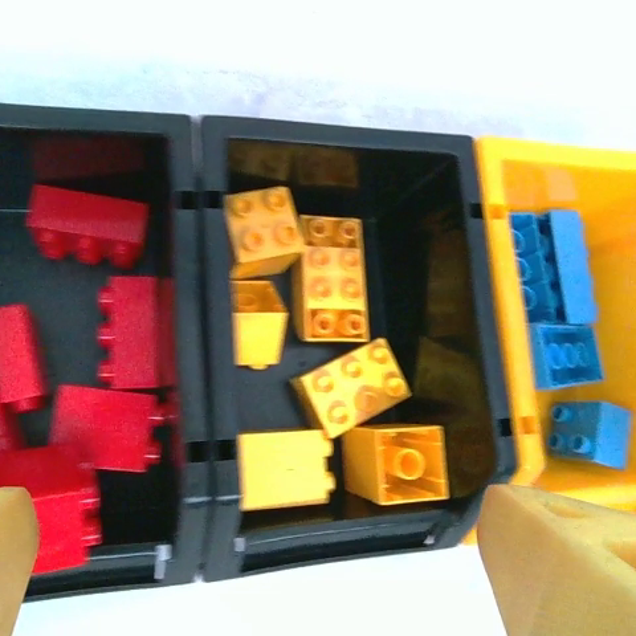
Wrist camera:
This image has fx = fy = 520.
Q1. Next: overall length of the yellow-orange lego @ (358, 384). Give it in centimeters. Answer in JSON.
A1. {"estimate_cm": 5.0}

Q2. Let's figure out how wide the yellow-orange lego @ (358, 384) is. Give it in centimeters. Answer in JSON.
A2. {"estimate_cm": 3.2}

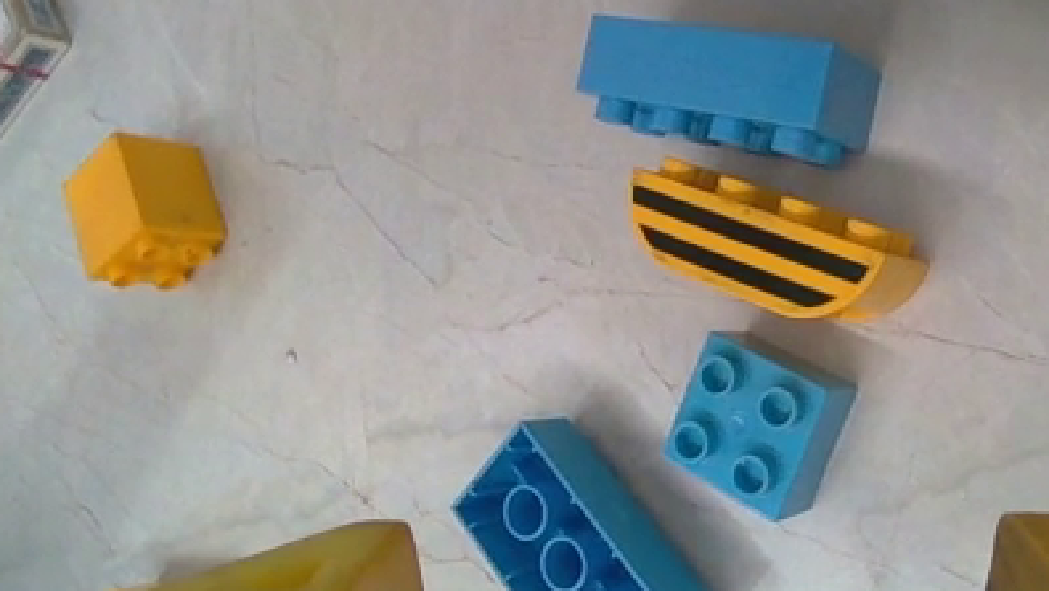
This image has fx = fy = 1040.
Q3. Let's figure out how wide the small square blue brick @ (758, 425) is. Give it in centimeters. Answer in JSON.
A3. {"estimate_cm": 3.4}

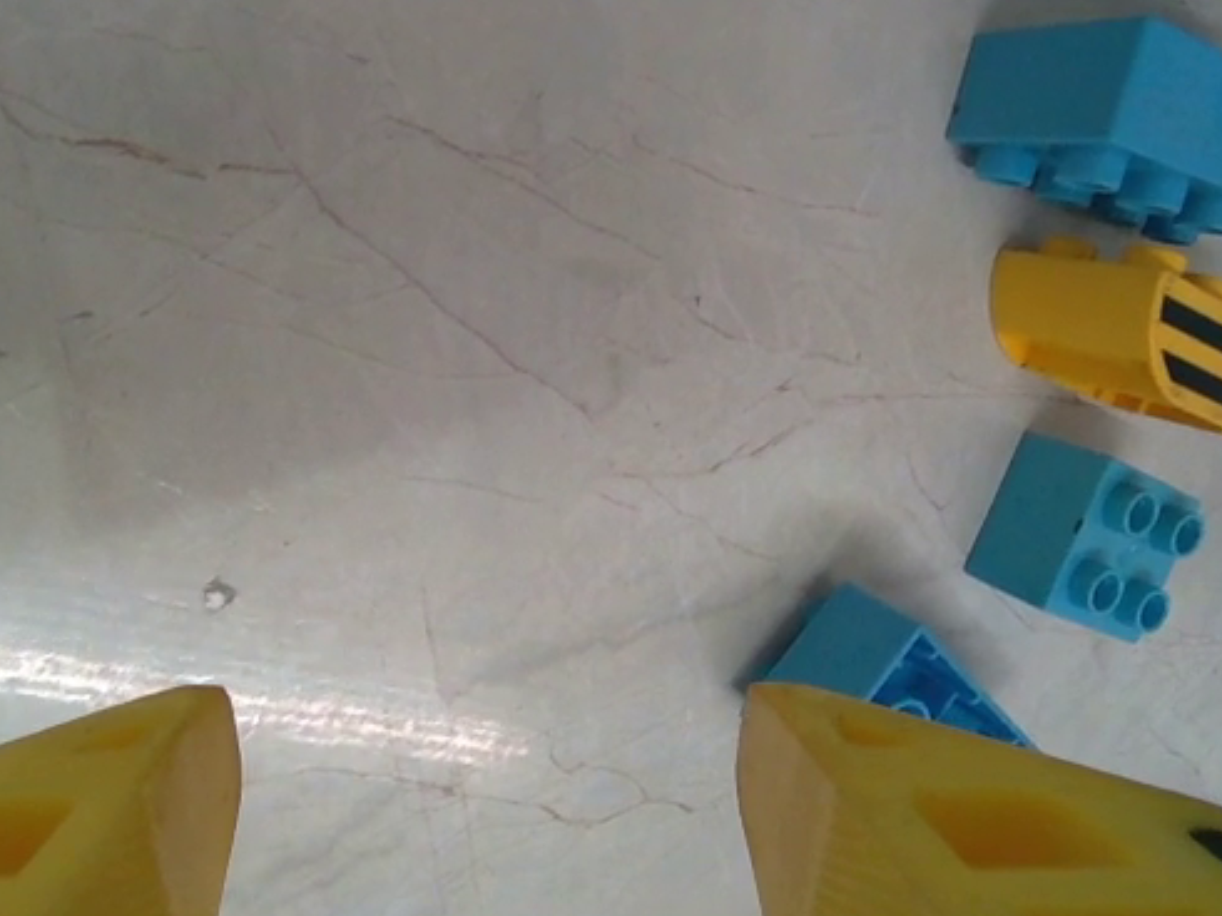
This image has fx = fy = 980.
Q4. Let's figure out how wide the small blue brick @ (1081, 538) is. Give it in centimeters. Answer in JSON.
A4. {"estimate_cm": 3.6}

